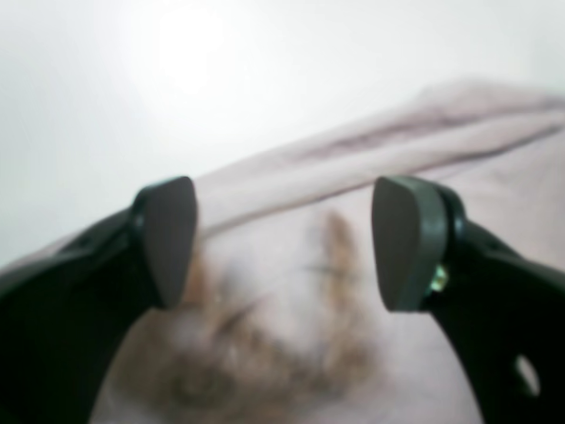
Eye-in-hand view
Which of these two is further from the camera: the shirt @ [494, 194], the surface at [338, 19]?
the shirt @ [494, 194]
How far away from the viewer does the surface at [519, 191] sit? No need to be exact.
22 cm
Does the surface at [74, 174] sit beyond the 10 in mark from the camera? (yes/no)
no
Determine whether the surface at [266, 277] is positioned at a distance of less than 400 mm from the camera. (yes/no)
yes
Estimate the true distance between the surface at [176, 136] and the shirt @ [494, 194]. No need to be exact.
21 cm
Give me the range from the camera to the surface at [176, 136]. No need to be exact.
16 cm
